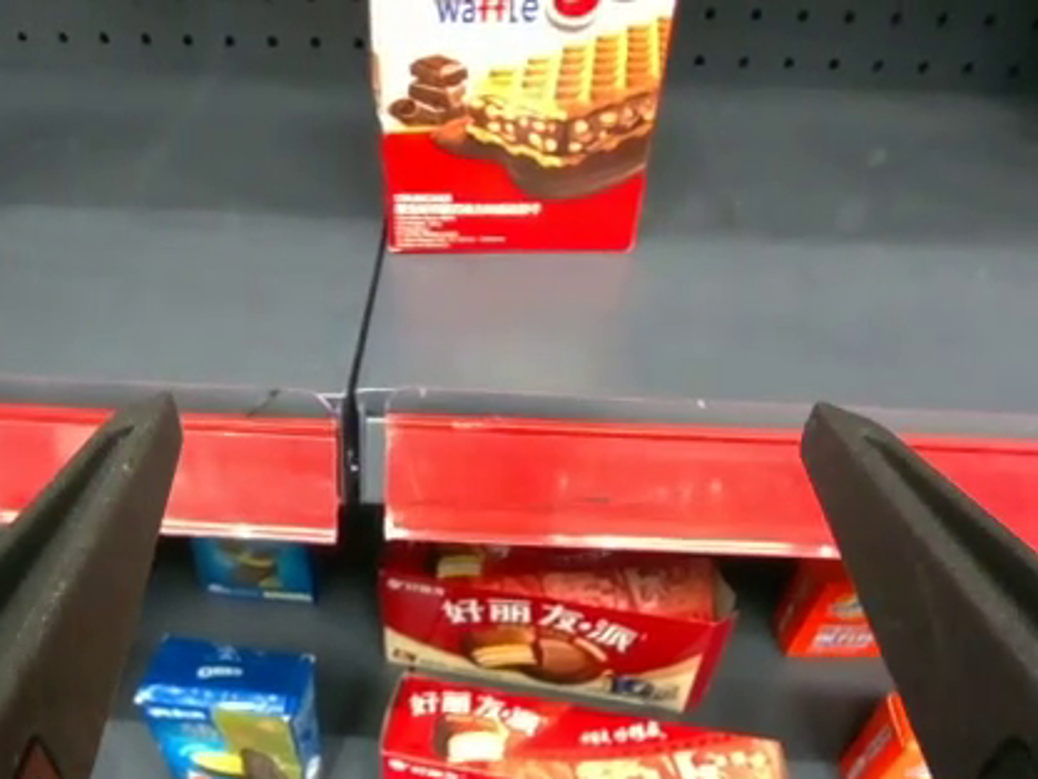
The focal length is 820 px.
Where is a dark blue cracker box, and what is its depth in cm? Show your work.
Pixel: (247, 568)
Opposite edges: (198, 564), (310, 573)
Span in pixels = √((310 - 198)² + (573 - 564)²) = 112 px
Real span ≈ 8.8 cm
Distance = focal length × real span / span in pixels = 820 × 8.8 / 112 = 64.4 cm
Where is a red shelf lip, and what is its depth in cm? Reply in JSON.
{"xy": [501, 481], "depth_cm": 24.2}
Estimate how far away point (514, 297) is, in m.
0.28
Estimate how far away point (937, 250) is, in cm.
31.1
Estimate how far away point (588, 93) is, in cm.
26.5
